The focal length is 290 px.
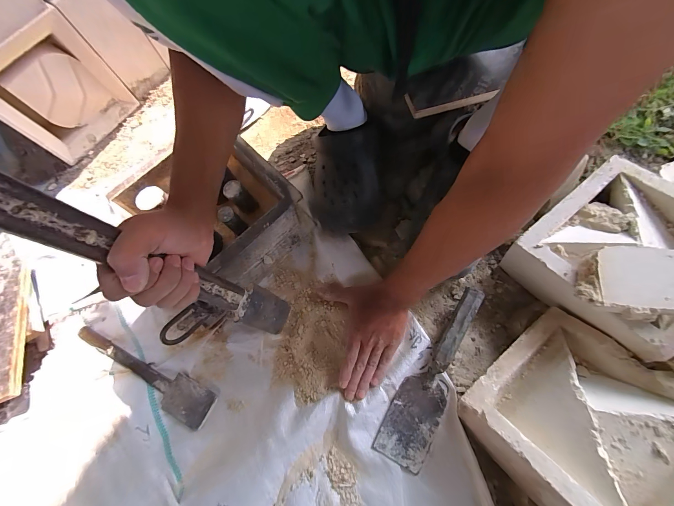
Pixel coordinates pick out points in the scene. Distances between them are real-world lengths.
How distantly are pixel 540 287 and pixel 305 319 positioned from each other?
361mm

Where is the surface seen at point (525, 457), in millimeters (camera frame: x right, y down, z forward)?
(200, 217, 308)

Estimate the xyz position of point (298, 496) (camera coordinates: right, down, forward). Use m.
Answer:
(-0.053, 0.336, 0.400)

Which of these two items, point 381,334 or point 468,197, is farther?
point 381,334

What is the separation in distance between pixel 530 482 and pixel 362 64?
52.7 cm

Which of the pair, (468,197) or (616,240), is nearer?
(468,197)

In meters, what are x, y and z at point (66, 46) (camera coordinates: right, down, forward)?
(-0.491, -0.373, 0.523)

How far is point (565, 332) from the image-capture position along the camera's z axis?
0.39m

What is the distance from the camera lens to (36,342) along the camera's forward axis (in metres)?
0.49

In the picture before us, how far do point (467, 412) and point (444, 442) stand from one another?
8.0 centimetres

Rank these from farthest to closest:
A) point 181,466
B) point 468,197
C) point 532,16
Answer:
point 181,466
point 532,16
point 468,197

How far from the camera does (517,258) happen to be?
0.43m

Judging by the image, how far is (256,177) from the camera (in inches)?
19.99

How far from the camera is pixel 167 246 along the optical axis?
24.4 centimetres

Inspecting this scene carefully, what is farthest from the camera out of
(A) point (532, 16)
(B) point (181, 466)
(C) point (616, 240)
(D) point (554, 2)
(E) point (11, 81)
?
(E) point (11, 81)

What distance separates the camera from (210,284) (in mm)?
314

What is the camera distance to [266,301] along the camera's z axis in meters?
0.41

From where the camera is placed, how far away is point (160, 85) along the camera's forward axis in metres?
0.67

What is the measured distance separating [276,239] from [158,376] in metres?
0.29

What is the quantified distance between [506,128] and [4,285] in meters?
0.76

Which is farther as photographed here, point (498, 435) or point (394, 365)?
point (394, 365)

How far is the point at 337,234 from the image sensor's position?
492 mm

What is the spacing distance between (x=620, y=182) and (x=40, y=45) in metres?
0.96
